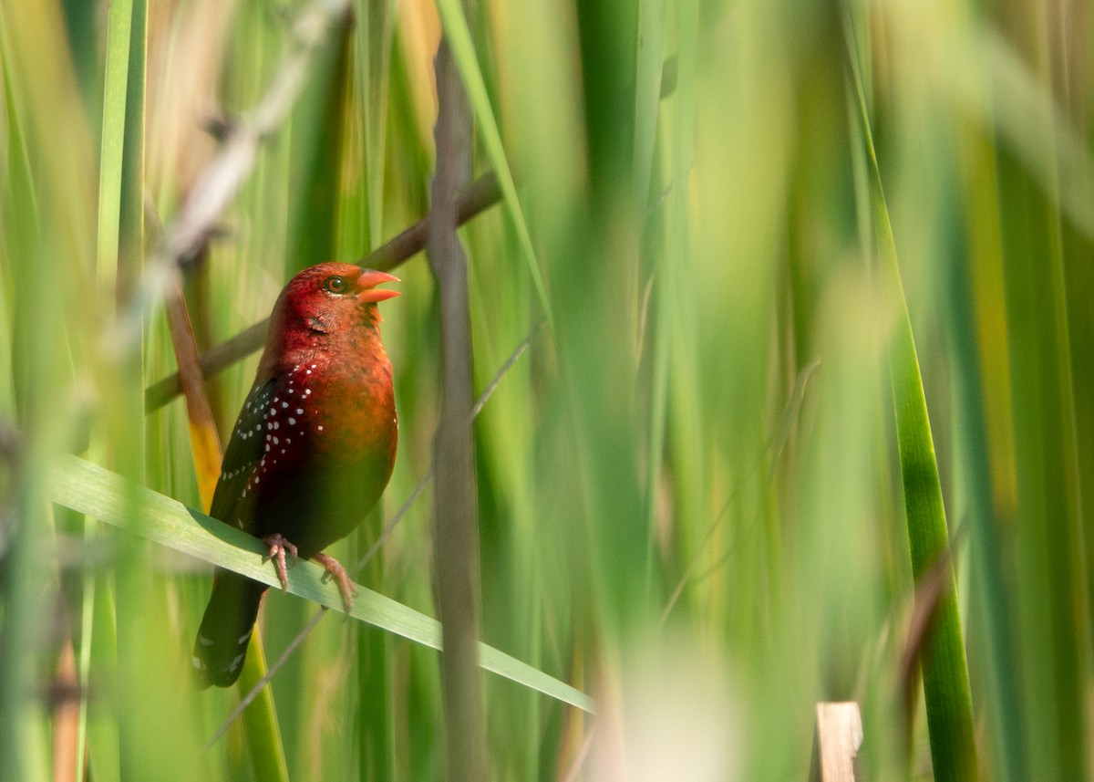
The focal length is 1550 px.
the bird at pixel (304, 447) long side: 106 mm
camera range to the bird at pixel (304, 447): 379 mm
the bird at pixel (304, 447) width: 40 mm
